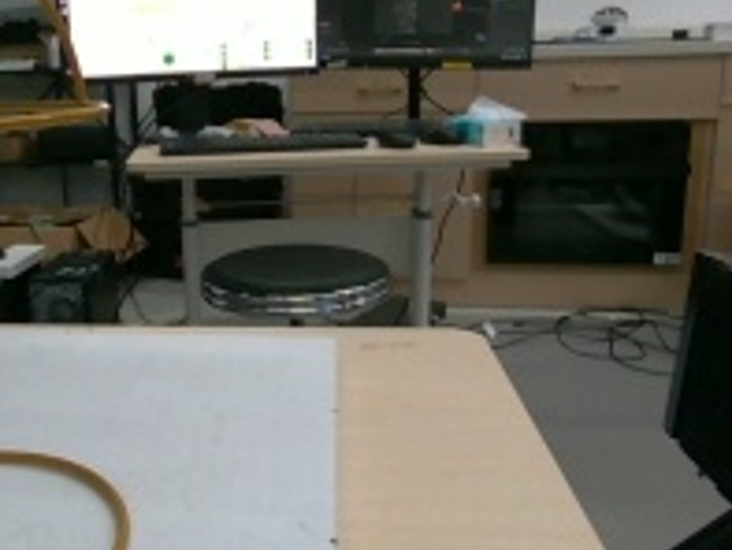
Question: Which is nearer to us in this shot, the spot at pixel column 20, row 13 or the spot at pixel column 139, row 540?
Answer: spot at pixel column 139, row 540

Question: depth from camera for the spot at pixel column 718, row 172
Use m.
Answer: 2.65

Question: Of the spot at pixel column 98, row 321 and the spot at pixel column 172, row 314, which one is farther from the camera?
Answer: spot at pixel column 172, row 314

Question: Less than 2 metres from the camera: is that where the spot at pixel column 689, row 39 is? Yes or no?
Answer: no

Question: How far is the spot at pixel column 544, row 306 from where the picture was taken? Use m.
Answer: 2.77

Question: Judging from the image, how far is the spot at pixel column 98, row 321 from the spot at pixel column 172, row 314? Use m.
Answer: 0.74

